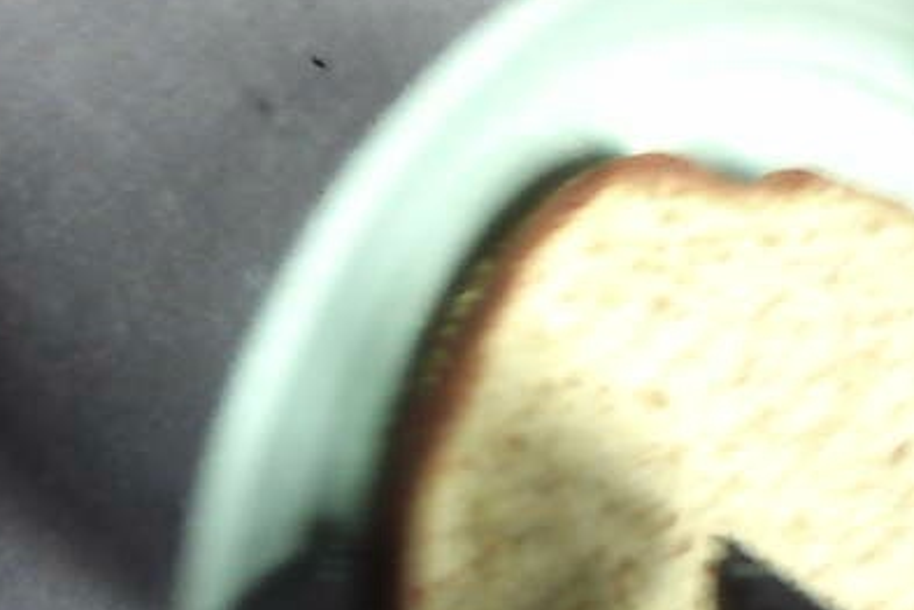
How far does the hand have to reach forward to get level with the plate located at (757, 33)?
5.8 centimeters

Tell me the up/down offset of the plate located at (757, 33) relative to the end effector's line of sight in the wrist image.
up: 6.1 centimeters

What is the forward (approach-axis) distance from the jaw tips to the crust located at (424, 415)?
0.6 centimeters

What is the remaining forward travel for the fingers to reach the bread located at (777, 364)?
2.6 centimeters

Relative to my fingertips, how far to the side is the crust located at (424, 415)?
left: 1.4 centimeters

